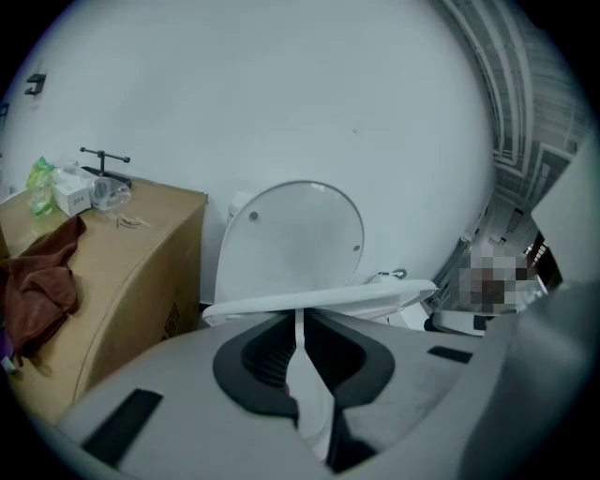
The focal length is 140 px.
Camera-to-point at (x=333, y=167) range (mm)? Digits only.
469
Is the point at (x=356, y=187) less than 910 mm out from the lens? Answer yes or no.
Yes.
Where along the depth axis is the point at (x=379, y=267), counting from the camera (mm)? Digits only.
860
